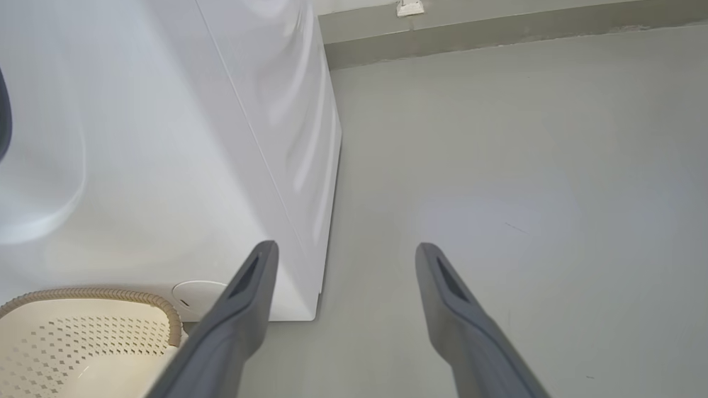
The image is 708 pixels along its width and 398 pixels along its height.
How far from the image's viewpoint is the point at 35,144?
0.837ft

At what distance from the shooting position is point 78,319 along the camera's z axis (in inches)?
15.50

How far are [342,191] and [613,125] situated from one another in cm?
47.1

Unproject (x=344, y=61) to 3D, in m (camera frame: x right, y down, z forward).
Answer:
(-0.026, -0.351, 0.874)

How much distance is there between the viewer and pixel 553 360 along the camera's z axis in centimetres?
35.9

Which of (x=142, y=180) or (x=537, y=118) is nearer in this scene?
(x=142, y=180)

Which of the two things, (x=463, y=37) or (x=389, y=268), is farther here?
(x=463, y=37)

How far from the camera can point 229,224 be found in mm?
287

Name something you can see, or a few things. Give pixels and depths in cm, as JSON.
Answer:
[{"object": "basket", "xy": [59, 365], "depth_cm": 42.0}, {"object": "white bracket", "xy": [409, 7], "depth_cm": 85.7}, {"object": "washing machine", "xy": [166, 117], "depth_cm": 21.2}]

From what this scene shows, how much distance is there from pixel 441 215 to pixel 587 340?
8.92 inches

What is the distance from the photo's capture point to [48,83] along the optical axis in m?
0.215

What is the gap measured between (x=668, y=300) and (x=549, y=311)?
125 mm

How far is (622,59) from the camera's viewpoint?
73.3 centimetres

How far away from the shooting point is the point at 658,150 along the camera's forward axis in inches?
21.19

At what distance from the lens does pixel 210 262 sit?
1.086 ft

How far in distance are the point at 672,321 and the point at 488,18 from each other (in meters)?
0.715

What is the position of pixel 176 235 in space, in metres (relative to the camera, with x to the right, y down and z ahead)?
(-0.160, 0.033, 0.302)

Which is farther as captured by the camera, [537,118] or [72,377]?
[537,118]
